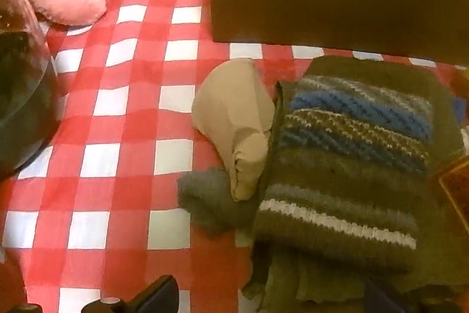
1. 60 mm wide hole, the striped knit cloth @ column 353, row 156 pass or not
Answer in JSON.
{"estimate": false}
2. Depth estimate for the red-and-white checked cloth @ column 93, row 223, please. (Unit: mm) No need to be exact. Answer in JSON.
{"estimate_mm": 234}
